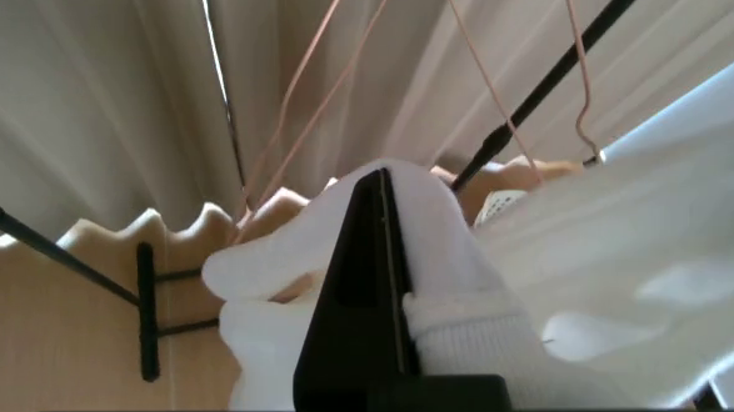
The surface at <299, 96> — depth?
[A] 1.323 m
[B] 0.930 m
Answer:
B
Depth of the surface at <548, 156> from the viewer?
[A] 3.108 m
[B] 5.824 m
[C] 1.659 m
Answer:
C
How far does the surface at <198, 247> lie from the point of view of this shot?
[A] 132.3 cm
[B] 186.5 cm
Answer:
A
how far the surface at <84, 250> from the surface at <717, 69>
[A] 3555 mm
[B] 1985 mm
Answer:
B
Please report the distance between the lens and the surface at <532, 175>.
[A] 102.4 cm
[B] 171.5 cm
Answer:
B
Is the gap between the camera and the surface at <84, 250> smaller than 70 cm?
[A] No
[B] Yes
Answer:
A
